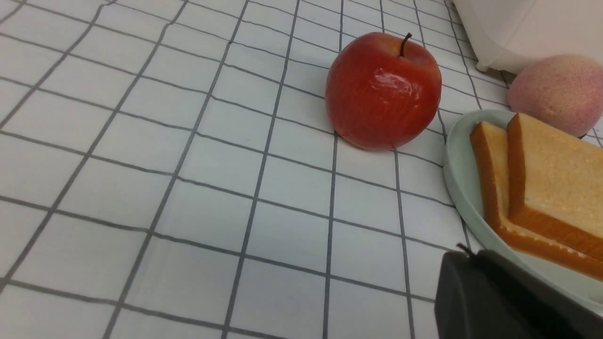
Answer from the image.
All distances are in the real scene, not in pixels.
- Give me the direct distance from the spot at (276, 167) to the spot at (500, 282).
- 7.2 in.
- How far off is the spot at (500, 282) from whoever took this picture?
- 3.8 in.
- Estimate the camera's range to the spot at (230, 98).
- 11.6 in.
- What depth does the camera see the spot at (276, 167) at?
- 10.5 in.
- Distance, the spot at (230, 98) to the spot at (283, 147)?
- 2.1 in.
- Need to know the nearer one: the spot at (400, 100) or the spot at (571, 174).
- The spot at (400, 100).
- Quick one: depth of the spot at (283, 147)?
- 11.1 in.
